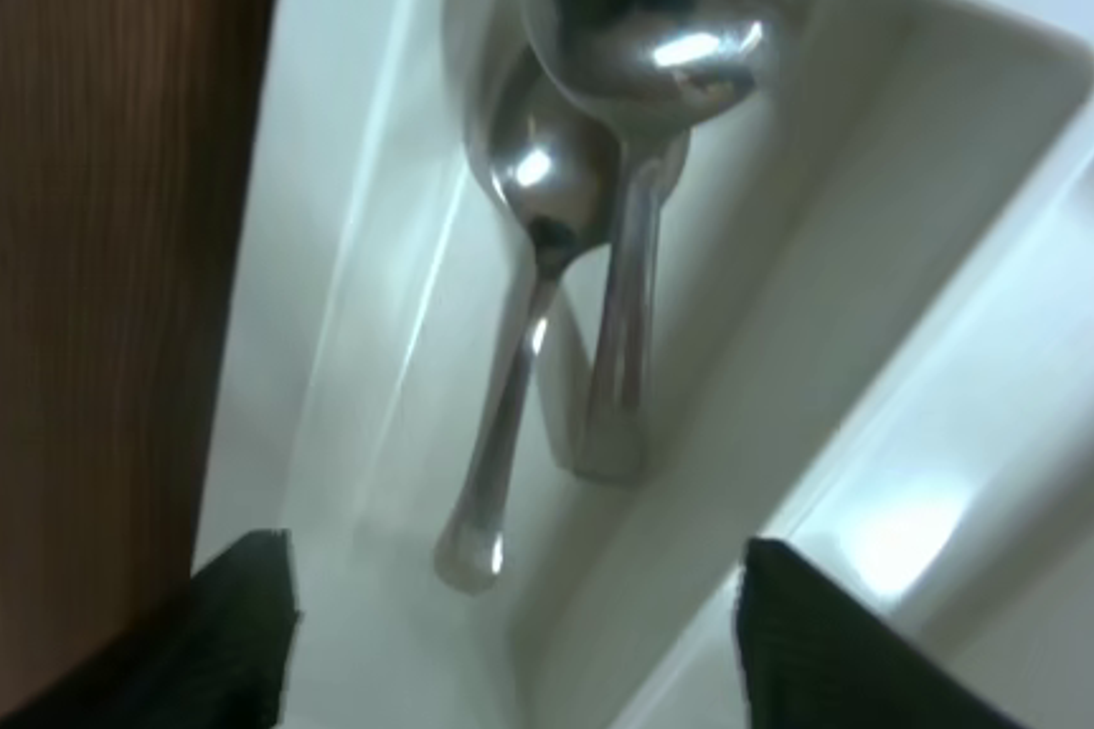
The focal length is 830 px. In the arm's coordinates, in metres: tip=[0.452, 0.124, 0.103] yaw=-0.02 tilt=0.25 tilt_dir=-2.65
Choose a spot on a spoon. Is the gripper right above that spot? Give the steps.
Spoon: pixel (552, 148)
Spot straight below the gripper: (609, 204)
Error right in the picture ~ -0.012 m
Error up in the picture ~ 0.013 m
Picture right, in the arm's axes = (cos(yaw), sin(yaw)) = (cos(-0.02), sin(-0.02)) = (1.000, -0.020)
Picture up, in the arm's axes = (-sin(yaw), cos(yaw)) = (0.020, 1.000)
Move = error right * picture right + error up * picture up = -0.012 * (1.000, -0.020) + 0.013 * (0.020, 1.000) = (-0.012, 0.013) m
New position = tip + move = (0.452, 0.124) + (-0.012, 0.013) = (0.440, 0.137) m
Length of the move = sqrt((-0.012)**2 + 0.013**2) = 0.018 m
Lined up (within 0.02 m)? 0.018 < 0.02, so yes
